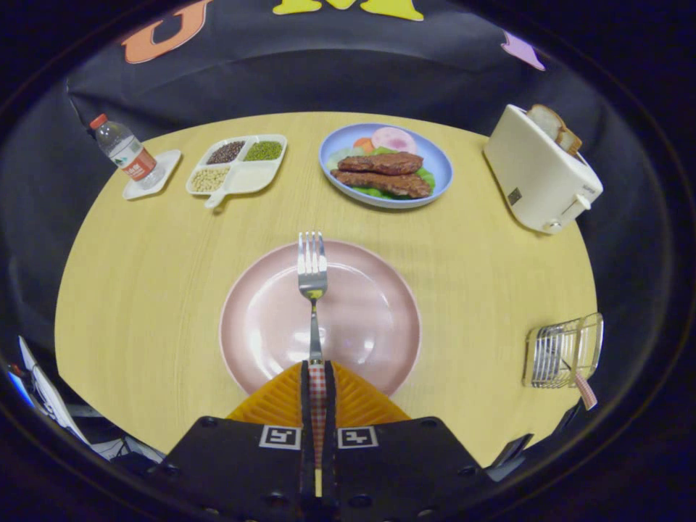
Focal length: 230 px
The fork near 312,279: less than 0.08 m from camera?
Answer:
no
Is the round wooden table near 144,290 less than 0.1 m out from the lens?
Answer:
no
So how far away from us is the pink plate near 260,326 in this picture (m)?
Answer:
0.222 m
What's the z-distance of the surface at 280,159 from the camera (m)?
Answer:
0.324 m
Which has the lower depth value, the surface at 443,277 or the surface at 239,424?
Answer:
the surface at 239,424
